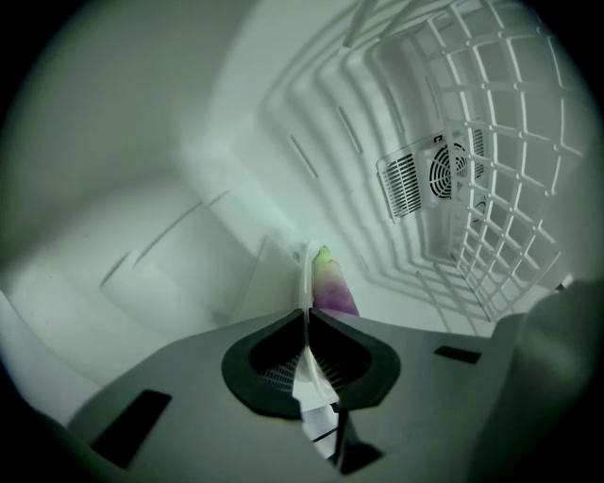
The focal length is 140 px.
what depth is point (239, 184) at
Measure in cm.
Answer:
15.6
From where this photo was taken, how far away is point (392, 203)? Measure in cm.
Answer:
18.1
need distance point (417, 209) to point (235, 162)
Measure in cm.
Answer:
26.1
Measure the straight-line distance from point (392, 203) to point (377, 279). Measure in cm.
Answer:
17.2
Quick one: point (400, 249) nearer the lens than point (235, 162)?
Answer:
no
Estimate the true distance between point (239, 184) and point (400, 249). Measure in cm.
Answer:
28.0
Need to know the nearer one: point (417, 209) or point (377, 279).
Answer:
point (417, 209)
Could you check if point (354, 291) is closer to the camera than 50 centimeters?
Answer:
yes
